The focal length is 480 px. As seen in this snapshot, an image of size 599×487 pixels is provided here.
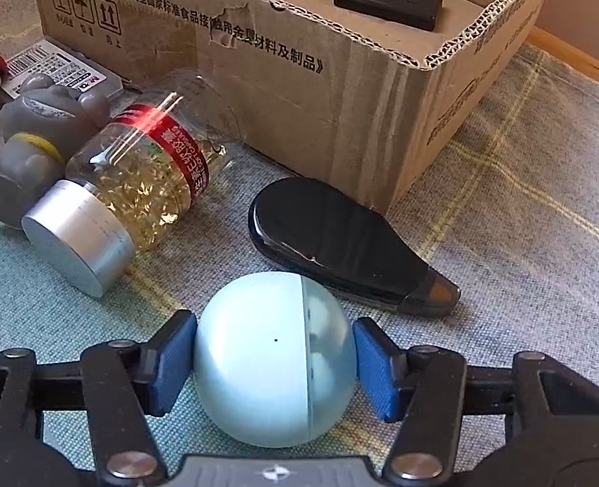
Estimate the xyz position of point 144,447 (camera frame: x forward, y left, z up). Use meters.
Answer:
(0.061, 0.021, -0.029)

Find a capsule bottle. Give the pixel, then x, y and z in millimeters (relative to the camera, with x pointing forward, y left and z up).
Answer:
(135,183), at (157, 56, 20)

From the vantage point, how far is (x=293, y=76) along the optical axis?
6.60 inches

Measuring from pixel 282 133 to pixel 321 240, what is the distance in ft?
0.15

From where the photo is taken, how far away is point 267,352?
0.403 ft

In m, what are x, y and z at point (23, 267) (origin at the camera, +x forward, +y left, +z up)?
(0.172, 0.111, -0.011)

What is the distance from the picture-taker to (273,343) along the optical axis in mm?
124

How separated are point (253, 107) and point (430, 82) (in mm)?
79

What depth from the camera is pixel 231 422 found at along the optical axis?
0.400 feet

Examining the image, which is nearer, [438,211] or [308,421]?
[308,421]

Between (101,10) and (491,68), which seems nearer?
(101,10)

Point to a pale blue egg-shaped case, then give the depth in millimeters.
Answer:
(273, 358), 122 millimeters

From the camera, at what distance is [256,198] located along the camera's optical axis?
18.9 centimetres

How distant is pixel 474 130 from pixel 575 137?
0.244ft

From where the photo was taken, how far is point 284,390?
12.0 centimetres

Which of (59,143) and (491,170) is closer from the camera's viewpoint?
(59,143)

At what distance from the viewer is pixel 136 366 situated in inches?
3.99

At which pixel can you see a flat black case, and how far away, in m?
(336, 242), 0.179 m

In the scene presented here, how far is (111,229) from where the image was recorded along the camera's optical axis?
0.488ft

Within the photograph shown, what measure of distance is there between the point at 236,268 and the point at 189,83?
0.243ft
